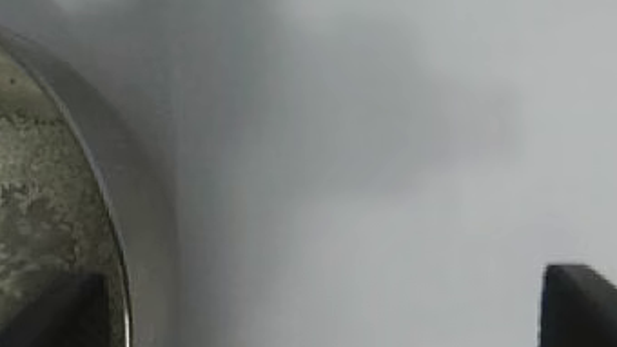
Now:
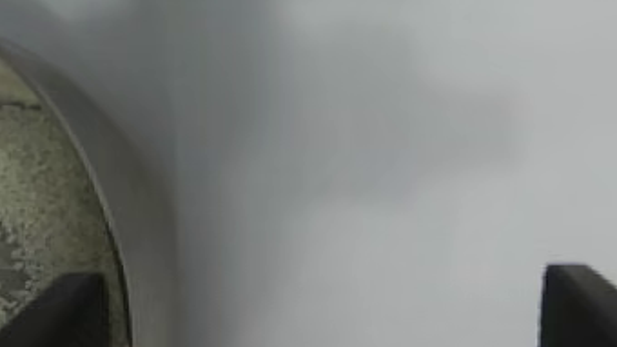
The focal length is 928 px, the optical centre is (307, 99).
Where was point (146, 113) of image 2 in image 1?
[148, 103]
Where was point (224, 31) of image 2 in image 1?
[226, 21]
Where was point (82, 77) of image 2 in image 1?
[84, 67]
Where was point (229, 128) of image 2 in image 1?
[231, 118]
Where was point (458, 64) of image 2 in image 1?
[462, 55]
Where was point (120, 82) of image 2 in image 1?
[122, 72]
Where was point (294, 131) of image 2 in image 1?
[297, 122]
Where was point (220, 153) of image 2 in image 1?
[222, 144]
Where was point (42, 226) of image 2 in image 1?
[44, 216]
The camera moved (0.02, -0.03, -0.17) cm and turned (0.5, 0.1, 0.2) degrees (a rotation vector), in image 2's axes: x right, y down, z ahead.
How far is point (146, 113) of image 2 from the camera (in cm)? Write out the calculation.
Match in image 1: (148, 103)
Lens distortion: small
Corrected for the turn = (148, 103) rotated by (-0.5, -0.1, -0.2) degrees = (146, 112)
Parallax in y = 112 - 113 = -1 px, too small to triangulate
Depth ≈ 32.7 cm
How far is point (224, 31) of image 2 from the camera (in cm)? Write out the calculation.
Match in image 1: (226, 21)
Lens distortion: small
Corrected for the turn = (226, 21) rotated by (-0.5, -0.1, -0.2) degrees = (224, 29)
Parallax in y = 29 - 31 = -2 px, too small to triangulate
Depth ≈ 32.0 cm
